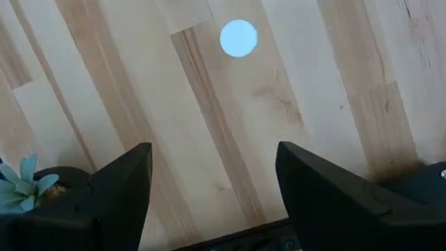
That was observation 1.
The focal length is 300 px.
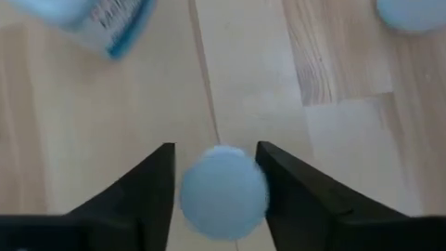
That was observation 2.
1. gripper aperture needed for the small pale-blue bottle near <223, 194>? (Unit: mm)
25 millimeters
